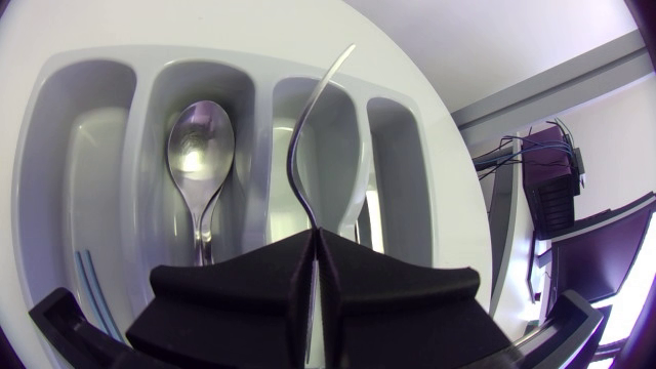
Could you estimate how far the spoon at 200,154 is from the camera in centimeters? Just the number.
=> 12.7
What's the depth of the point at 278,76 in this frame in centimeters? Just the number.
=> 12.3
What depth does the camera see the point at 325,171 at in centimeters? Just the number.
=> 17.0
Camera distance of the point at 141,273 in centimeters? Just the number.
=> 7.2
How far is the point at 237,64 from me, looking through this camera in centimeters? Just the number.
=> 11.2
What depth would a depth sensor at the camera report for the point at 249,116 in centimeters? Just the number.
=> 12.0
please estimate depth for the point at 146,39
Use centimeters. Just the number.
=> 13.6
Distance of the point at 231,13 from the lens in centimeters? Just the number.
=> 18.3
